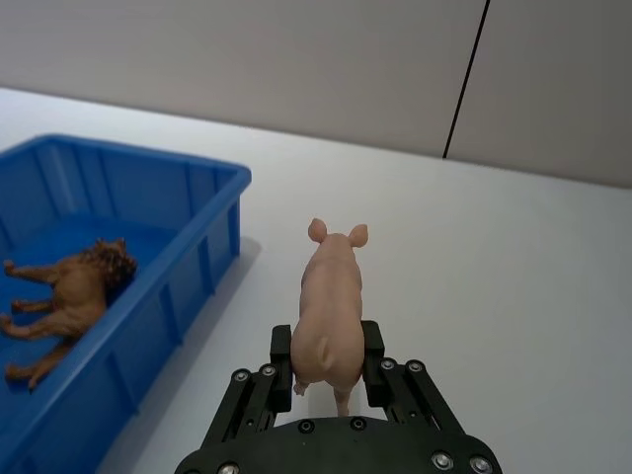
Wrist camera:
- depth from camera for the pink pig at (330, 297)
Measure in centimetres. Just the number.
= 16.5
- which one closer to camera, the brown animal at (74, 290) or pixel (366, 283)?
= brown animal at (74, 290)
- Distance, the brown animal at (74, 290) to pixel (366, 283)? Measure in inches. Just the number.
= 7.8
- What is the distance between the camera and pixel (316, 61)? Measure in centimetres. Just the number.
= 49.5
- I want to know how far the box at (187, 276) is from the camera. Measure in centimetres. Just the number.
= 23.3
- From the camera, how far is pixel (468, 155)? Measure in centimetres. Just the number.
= 52.0
